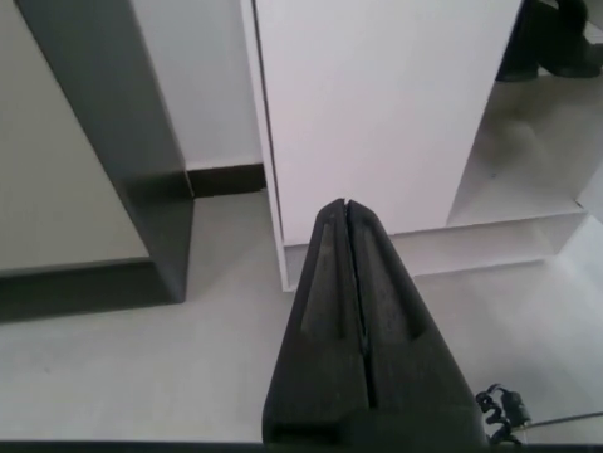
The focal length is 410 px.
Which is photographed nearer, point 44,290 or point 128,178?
point 128,178

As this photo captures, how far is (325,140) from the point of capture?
324 millimetres

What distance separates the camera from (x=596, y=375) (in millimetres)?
427

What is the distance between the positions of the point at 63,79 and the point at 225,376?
31.7 centimetres

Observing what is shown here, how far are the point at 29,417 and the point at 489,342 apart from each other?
0.50 m

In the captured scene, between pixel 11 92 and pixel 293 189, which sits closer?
pixel 11 92

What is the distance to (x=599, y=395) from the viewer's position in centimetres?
41.5

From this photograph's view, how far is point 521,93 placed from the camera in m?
0.52

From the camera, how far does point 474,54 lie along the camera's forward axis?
0.28 meters

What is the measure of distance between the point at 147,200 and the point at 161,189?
1.96 inches

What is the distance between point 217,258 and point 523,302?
38.3 cm

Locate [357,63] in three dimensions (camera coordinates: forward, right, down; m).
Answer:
(0.277, 0.038, -0.110)

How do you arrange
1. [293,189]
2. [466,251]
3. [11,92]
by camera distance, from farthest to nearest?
[466,251] → [293,189] → [11,92]

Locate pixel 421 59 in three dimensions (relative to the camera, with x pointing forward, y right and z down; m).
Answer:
(0.279, 0.083, -0.114)

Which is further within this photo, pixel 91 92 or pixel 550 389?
pixel 550 389

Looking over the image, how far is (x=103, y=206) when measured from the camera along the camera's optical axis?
357 millimetres

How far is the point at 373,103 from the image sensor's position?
0.992 feet

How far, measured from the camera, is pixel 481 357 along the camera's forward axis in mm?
442

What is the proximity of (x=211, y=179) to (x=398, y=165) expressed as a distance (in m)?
0.32

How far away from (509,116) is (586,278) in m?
0.23

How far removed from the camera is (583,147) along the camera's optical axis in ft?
1.40

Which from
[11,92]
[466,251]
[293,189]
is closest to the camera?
[11,92]

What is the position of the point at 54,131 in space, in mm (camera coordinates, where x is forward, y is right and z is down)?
(296, -176, -68)
